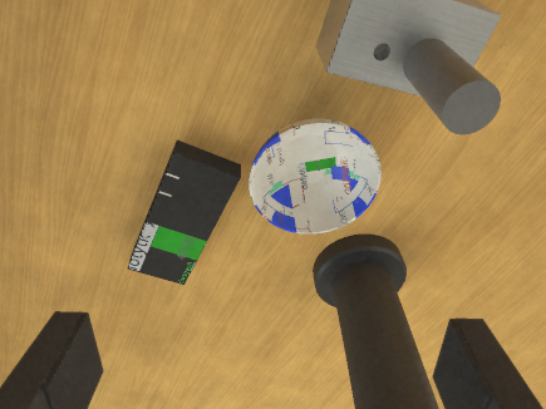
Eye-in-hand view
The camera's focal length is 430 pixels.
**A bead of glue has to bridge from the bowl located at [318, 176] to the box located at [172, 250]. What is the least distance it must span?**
1.1 cm

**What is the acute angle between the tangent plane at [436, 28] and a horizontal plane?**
0 deg

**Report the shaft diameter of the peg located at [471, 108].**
2.7 cm

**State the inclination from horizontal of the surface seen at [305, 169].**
0 deg

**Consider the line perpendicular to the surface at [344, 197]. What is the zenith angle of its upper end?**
52 deg

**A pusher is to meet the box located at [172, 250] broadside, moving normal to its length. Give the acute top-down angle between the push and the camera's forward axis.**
64 deg

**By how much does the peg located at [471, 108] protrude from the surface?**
6.6 cm

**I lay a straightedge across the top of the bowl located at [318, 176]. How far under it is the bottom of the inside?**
3.5 cm

